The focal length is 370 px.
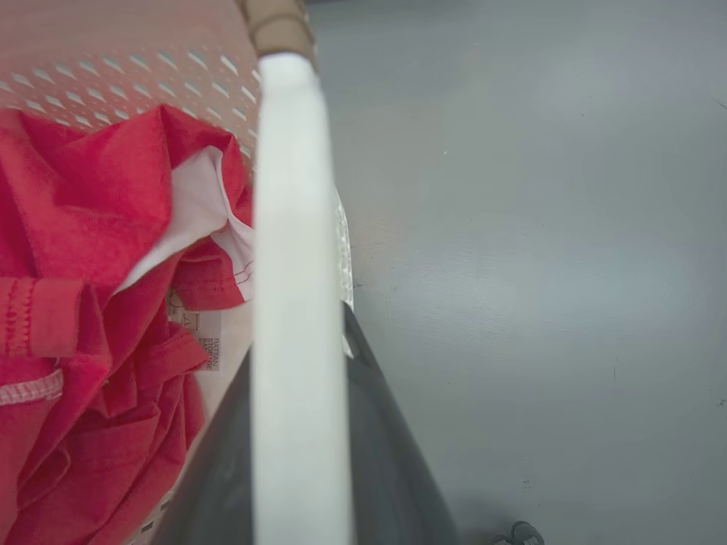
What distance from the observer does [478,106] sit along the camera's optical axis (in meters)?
0.386

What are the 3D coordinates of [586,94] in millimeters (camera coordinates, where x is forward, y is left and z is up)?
(374, -204, 163)

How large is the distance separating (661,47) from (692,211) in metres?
0.153

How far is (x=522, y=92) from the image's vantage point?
1.263 ft

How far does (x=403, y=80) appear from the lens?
0.398 metres

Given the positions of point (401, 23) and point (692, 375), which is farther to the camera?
point (401, 23)

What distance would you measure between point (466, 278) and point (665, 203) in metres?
0.183

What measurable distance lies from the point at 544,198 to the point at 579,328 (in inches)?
4.70

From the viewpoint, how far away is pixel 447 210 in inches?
14.09

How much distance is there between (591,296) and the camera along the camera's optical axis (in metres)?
0.336

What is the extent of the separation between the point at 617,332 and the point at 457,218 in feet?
0.536

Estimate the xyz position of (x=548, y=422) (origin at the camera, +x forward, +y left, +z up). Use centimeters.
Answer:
(31.4, -15.2, -12.4)

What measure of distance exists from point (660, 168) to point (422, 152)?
206 mm

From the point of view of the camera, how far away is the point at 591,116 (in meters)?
0.371

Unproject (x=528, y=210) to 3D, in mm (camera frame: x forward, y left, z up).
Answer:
(360, -148, 56)

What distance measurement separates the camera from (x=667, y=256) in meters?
0.343

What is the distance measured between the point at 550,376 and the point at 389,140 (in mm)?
261

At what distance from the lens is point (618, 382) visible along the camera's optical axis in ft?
1.050

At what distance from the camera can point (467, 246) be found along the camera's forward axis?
1.142ft
